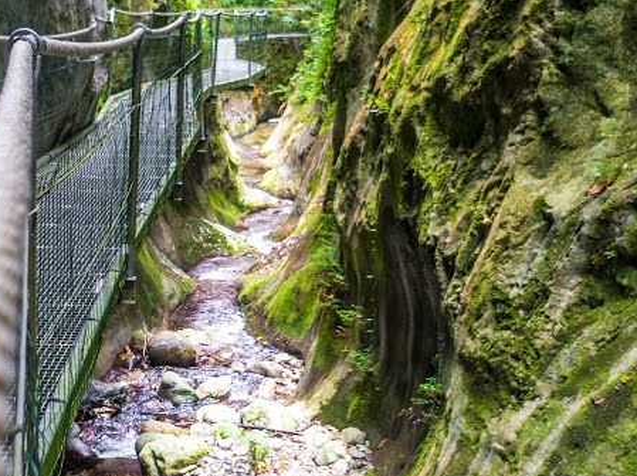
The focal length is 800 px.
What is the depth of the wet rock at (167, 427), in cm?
548.8
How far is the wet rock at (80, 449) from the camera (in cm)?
510.5
